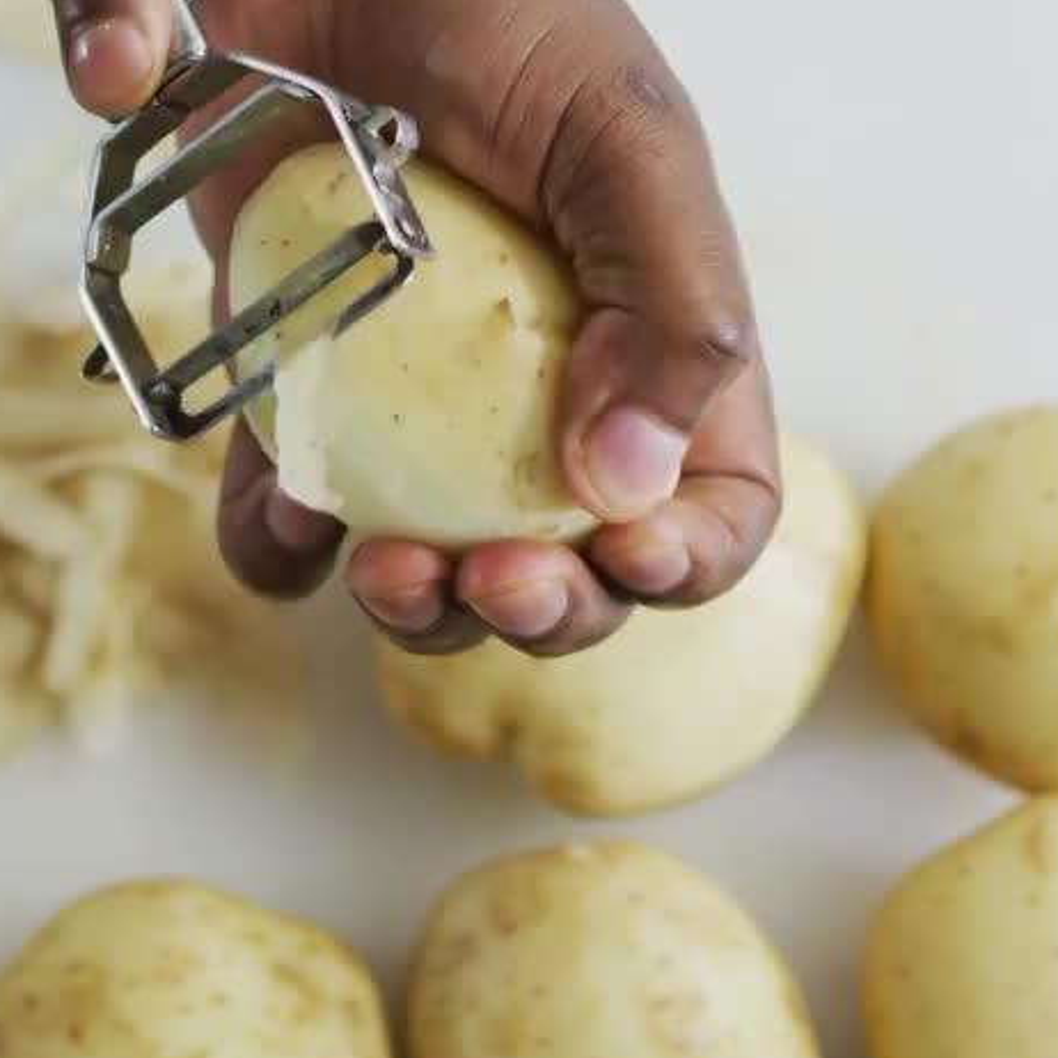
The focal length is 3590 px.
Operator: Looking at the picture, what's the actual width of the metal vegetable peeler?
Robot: 6.5 cm
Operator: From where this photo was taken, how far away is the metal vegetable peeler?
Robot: 60.8 cm
